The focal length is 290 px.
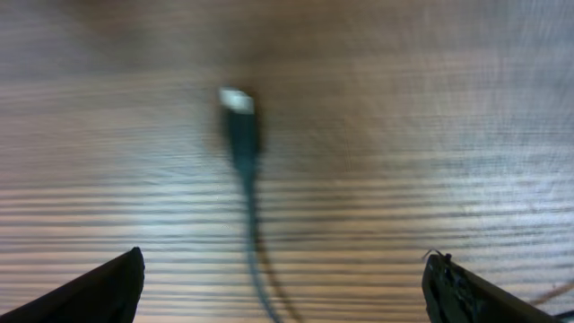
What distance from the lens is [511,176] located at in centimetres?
11.1

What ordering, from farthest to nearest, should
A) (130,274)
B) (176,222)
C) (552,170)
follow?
(176,222) → (552,170) → (130,274)

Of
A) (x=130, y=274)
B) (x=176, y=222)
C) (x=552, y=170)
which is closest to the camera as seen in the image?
(x=130, y=274)

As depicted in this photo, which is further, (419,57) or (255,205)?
(255,205)

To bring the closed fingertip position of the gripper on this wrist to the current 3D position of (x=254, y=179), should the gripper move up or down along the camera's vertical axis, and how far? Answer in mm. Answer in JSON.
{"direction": "up", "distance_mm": 27}

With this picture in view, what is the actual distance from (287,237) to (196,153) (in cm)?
5.6

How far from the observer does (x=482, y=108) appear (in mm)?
99

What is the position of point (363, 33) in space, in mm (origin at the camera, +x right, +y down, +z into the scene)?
(25, -40, 91)

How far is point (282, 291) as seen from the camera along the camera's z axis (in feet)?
0.507

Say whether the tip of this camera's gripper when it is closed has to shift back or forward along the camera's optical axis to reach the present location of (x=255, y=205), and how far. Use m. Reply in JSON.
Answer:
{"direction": "forward", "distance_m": 0.033}

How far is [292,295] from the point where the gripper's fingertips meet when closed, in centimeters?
7.2

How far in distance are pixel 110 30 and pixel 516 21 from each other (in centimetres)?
12.8

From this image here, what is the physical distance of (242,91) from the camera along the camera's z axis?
10.4 cm

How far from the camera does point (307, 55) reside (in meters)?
0.096

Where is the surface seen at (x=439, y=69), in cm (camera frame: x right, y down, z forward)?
(5.1, -3.0, 9.4)

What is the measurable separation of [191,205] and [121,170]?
3.3cm

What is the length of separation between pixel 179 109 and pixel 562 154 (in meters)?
0.142

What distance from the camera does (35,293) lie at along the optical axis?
0.176m

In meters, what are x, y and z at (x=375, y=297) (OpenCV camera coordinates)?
(0.048, 0.071, 0.151)

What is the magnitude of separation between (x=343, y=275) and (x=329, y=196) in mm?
49

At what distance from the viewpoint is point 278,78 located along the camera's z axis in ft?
0.330

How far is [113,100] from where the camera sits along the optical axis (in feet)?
0.359

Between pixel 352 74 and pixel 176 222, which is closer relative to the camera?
pixel 352 74

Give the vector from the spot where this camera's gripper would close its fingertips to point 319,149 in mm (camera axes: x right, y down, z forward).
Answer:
(14, -39, 17)

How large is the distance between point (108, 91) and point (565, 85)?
0.157 meters

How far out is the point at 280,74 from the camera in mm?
100
